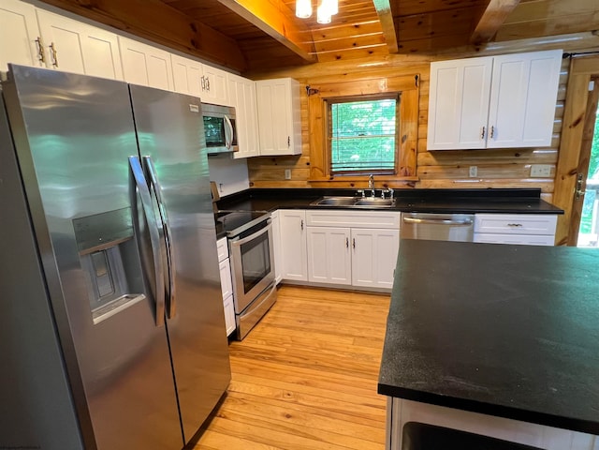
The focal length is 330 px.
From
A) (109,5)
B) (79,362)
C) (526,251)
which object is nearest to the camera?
(79,362)

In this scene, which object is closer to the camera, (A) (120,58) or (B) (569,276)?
(B) (569,276)

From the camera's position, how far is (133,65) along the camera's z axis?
2006 mm

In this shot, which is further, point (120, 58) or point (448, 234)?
point (448, 234)

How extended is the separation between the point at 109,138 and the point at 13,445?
1.26m

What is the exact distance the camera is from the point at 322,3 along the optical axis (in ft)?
6.67

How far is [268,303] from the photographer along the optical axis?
122 inches

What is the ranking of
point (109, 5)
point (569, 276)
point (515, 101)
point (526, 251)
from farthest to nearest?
point (515, 101) > point (109, 5) > point (526, 251) > point (569, 276)

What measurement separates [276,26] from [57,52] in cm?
174

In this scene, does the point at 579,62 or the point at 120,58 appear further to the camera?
the point at 579,62

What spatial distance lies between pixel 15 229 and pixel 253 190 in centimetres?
308

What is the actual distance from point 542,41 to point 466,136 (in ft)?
3.38

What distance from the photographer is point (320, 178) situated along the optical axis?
377 centimetres

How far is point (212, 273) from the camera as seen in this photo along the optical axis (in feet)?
6.12

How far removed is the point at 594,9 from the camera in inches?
107

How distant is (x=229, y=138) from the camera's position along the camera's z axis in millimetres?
2766

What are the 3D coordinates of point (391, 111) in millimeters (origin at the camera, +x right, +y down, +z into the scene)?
(970, -1196, 3463)

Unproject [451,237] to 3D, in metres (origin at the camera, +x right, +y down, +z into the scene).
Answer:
(1.35, 0.11, 2.93)

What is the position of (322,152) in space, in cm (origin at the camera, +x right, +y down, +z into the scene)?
(26, -81, 370)

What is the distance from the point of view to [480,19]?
2.49 m

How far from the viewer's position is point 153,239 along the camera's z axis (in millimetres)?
1363

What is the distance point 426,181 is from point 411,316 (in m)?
2.64

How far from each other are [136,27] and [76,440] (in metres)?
2.46
